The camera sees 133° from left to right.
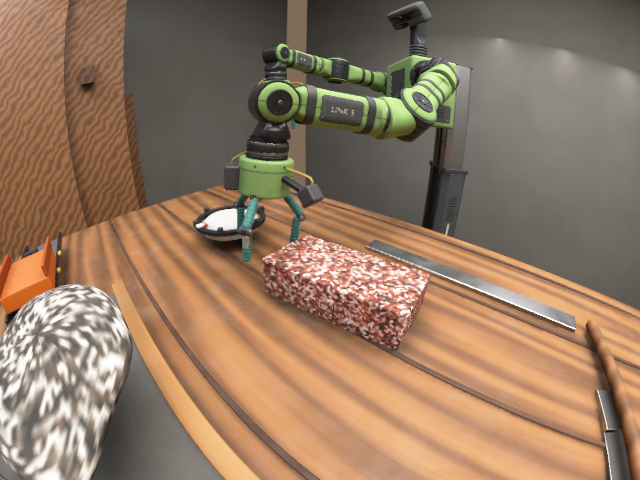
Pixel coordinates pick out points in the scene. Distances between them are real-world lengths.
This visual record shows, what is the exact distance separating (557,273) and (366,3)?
8.325 feet

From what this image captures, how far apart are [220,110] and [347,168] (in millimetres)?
1203

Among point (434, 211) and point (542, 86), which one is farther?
point (542, 86)

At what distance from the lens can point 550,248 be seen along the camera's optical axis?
1439mm

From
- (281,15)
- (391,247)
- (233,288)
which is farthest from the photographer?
(281,15)

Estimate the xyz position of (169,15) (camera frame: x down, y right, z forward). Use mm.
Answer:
(-1526, -1023, 1239)

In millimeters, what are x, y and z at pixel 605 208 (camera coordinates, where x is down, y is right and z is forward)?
(-201, 1822, 1079)

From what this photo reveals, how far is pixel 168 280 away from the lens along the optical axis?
17.43 inches

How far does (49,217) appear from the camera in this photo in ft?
2.666

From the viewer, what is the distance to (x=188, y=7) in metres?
1.302

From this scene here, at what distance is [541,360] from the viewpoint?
0.272 metres

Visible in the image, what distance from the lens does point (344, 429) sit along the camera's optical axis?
0.227 m

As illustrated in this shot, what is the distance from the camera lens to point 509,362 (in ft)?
0.923

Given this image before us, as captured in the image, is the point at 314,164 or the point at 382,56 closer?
the point at 382,56

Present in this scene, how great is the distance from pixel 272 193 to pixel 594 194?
196.4cm

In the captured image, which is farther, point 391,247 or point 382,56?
point 382,56

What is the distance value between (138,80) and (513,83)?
7.916 feet

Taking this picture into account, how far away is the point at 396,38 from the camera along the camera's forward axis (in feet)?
5.431

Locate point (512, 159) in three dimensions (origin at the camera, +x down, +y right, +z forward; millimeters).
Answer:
(-531, 1270, 1464)

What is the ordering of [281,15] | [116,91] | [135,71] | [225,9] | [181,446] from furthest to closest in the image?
[281,15], [225,9], [135,71], [116,91], [181,446]

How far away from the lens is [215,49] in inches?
63.47

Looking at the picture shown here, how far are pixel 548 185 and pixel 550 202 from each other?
0.114m

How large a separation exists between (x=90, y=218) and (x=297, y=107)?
1.275 metres
